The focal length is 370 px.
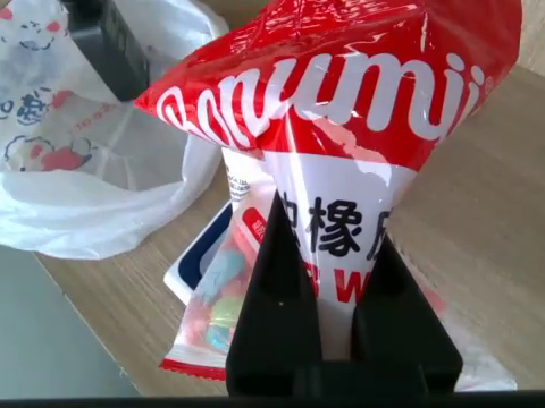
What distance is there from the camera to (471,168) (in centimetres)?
33.9

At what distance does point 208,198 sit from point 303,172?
0.989ft

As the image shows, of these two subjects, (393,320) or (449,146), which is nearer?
(393,320)

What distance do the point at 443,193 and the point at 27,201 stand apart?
1.118 ft

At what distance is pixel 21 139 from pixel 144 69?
15.3 cm

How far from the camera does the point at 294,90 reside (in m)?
0.076

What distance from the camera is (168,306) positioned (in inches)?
12.85

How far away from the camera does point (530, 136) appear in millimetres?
344

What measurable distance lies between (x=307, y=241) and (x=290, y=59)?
0.042 meters

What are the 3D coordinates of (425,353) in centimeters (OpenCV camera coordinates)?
(2.7, 2.6, 6.3)

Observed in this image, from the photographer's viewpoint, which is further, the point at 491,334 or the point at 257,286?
the point at 491,334

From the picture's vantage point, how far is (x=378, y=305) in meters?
0.071

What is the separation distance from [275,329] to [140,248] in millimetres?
312

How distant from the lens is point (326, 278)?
0.232ft

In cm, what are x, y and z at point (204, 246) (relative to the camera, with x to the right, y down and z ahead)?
(-5.0, 3.2, 28.0)

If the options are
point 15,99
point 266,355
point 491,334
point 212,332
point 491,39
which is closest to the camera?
point 266,355

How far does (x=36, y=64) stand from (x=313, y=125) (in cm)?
45.9

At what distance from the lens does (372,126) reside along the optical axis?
7.0cm

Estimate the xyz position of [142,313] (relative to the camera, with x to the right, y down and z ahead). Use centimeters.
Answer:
(-11.3, 9.6, 32.7)

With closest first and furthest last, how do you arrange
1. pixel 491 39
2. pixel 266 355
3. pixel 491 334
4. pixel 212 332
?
pixel 266 355 → pixel 491 39 → pixel 212 332 → pixel 491 334

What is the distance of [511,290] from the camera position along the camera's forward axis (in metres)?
0.289

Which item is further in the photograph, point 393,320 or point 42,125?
point 42,125

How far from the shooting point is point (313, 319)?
2.70 inches
